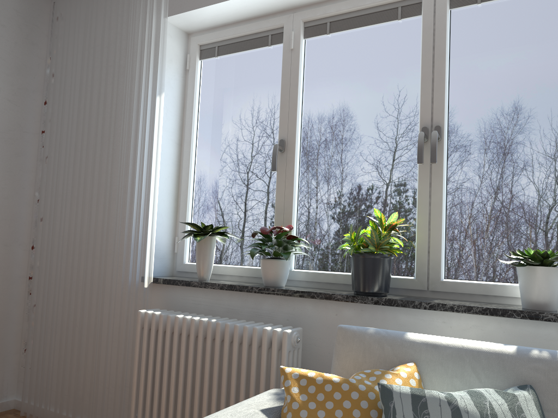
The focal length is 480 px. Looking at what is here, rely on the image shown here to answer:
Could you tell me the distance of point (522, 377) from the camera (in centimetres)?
143

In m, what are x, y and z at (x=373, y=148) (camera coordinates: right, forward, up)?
(0.47, 2.39, 0.34)

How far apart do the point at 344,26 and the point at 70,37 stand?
5.94 feet

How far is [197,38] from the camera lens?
2.98m

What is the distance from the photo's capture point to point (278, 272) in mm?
2340

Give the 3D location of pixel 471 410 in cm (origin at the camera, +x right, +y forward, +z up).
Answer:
(51, 128, -51)

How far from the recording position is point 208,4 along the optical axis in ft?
8.76

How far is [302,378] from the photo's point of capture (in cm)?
150

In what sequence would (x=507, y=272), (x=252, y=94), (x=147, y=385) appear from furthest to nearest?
(x=252, y=94) > (x=147, y=385) > (x=507, y=272)

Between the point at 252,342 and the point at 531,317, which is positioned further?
the point at 252,342

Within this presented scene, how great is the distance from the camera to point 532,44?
81.5 inches

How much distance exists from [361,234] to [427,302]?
419 mm

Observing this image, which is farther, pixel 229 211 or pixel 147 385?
pixel 229 211

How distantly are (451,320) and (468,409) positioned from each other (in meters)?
0.64

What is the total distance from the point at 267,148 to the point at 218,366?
1.20 meters

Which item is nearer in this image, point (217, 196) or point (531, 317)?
point (531, 317)

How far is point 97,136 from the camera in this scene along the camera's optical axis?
2.90 meters

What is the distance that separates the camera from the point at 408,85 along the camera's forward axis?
7.63ft

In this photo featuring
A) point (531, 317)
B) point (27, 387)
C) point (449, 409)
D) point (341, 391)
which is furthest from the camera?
point (27, 387)

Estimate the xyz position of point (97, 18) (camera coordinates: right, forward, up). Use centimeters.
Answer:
(-113, 300, 123)

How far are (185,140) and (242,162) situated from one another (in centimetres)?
44

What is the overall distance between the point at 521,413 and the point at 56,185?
9.20 ft

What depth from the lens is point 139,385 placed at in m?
2.37
